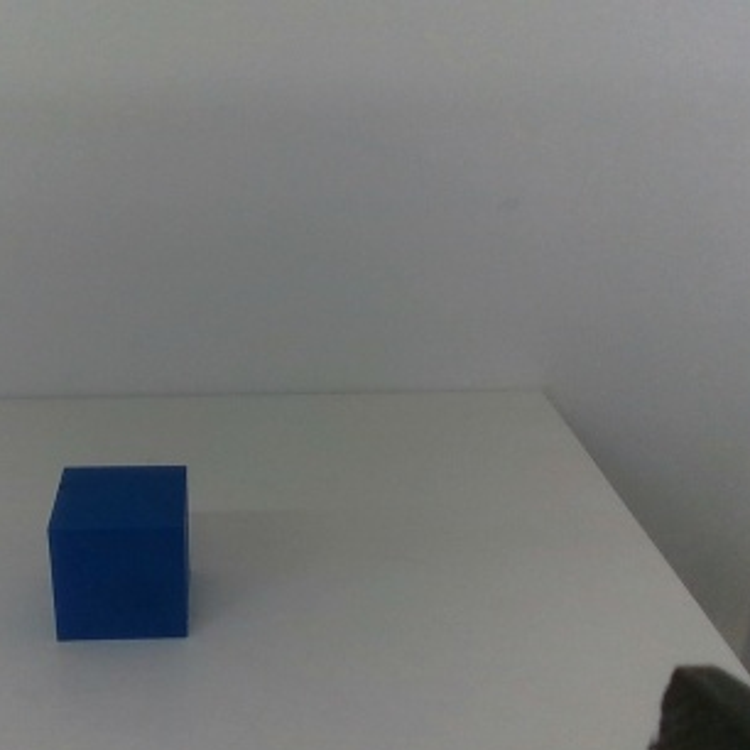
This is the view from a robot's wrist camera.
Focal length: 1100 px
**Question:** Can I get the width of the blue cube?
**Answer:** From the image, the width of the blue cube is estimated at 49 millimeters.

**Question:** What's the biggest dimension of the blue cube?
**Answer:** Taking its longest dimension, the blue cube measures about 70 millimeters.

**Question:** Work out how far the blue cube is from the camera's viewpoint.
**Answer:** Seen from the camera, the blue cube lies at a depth of 407 millimeters.

